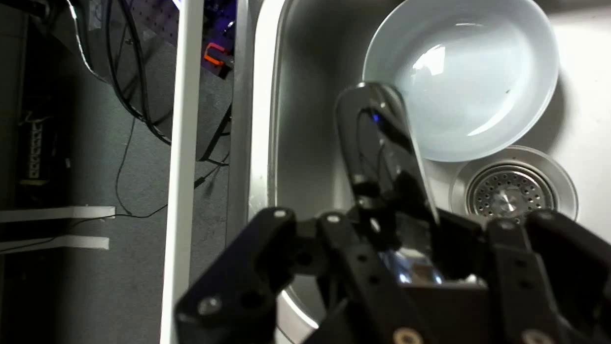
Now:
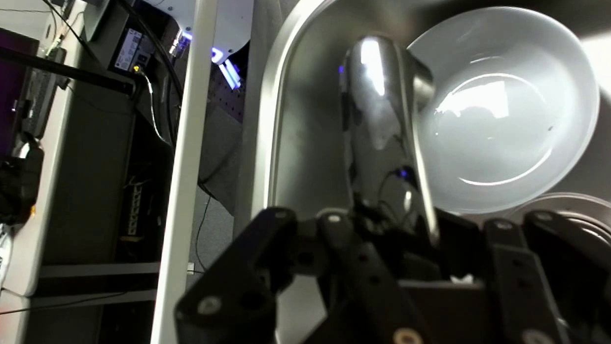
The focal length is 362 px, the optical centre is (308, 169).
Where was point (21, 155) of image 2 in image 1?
out of view
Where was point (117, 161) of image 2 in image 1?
[7, 92]
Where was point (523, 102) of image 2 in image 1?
[487, 67]
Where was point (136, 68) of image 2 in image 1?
out of view
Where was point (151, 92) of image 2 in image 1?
[75, 17]
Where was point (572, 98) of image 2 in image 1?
[528, 67]
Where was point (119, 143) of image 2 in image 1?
[8, 71]
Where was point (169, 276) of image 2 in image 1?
[177, 220]
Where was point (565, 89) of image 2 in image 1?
[524, 58]
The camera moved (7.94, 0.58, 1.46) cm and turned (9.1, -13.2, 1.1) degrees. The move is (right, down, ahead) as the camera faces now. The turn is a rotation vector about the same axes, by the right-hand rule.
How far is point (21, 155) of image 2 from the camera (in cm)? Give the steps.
Match in image 1: out of view, so can't triangulate
Depth ≈ 175.3 cm
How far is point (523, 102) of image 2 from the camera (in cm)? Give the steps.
Match in image 1: (487, 67)
Lens distortion: small
Corrected for the turn = (487, 67) rotated by (-9.1, 13.2, -1.1) degrees = (595, 112)
Shift in x = 595 - 523 = 72 px
Pixels from centre = 595 - 308 = 287 px
Depth = (focal length × move right - pixels from centre × move ahead) / shift = (362 × 7.94 - 287 × 1.46) / 72 = (2874.28 - 419.02) / 72 = 2455.26 / 72 = 34.1 cm
